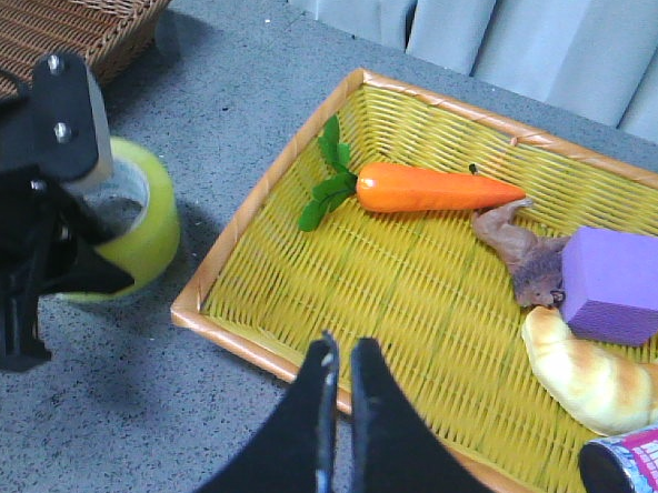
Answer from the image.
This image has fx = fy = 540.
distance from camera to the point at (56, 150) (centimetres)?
24.4 cm
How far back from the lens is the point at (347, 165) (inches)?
18.5 in
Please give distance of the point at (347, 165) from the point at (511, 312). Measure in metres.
0.181 m
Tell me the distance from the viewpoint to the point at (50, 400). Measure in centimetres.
35.7 cm
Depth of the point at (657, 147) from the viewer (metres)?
0.552 m
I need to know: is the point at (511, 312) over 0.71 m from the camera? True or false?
False
